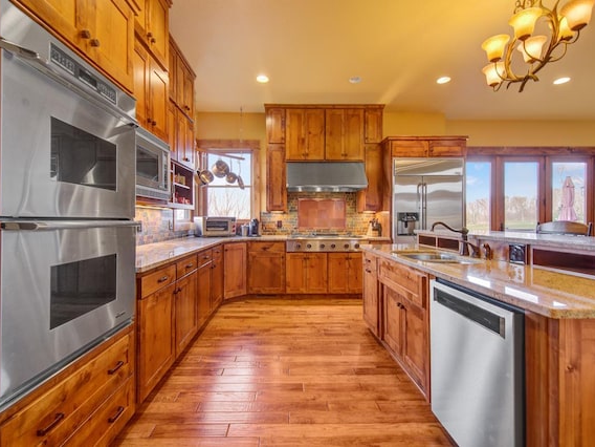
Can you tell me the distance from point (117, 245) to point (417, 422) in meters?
1.93

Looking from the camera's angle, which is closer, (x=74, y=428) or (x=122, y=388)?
(x=74, y=428)

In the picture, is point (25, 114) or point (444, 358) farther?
point (444, 358)

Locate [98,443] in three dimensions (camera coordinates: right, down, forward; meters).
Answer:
(-0.89, 0.98, 1.24)

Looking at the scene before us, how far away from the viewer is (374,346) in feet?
8.49

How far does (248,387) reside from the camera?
196cm

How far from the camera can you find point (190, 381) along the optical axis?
79.5 inches

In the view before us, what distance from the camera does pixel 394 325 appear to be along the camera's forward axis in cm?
223

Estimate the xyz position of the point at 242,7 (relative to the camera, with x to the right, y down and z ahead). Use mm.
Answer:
(-468, -1825, 2367)

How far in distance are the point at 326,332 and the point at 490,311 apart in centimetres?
198

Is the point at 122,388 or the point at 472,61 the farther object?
the point at 472,61

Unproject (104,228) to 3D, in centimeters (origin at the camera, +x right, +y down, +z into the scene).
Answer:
(-87, 2, 123)

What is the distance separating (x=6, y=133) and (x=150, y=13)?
5.96 feet

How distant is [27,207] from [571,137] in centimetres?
745

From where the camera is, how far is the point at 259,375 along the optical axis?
2114 millimetres

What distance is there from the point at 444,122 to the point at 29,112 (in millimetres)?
5528

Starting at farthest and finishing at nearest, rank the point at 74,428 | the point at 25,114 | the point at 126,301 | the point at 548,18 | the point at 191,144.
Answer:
1. the point at 191,144
2. the point at 548,18
3. the point at 126,301
4. the point at 74,428
5. the point at 25,114

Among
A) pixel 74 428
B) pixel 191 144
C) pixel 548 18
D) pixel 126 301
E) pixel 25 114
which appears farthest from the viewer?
pixel 191 144

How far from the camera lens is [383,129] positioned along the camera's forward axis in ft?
15.8

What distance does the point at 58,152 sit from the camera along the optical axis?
1.00 m

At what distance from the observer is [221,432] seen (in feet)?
5.14

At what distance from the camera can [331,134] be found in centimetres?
436

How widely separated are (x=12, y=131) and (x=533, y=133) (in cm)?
695
